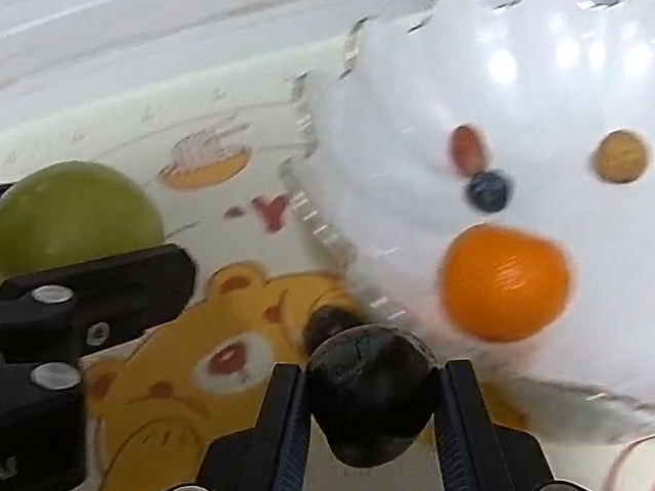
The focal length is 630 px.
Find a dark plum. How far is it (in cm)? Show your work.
Location: (369, 394)
Edge pixels: (344, 332), (407, 449)
Size in the image = √((407 − 344)² + (449 − 332)²) = 133 px
True size ≈ 2.6 cm
Depth = focal length × true size ÷ size in the image = 630 × 2.6 ÷ 133 = 12.3 cm
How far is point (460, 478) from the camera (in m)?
0.089
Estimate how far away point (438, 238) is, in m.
0.275
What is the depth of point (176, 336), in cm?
25.5
